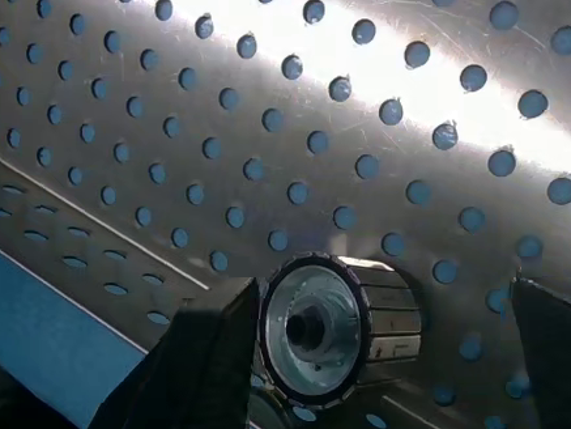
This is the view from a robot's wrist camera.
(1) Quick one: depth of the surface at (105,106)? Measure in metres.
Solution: 0.191 metres.
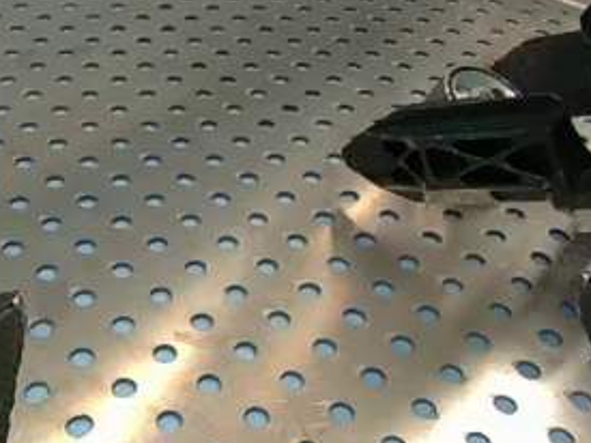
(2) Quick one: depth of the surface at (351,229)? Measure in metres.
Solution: 0.264 metres.
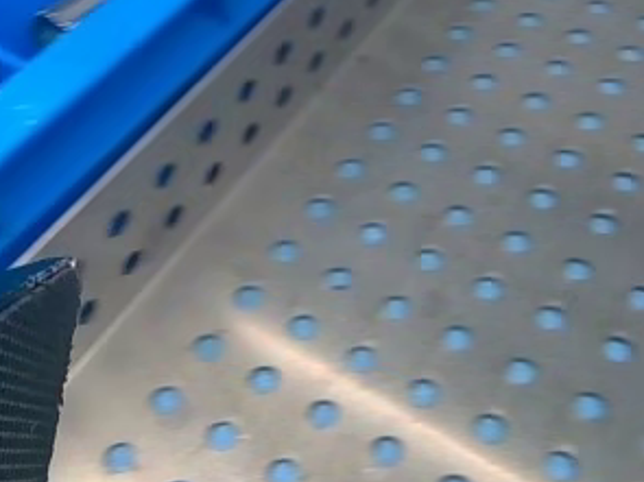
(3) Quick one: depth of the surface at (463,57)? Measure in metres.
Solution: 0.255 metres.
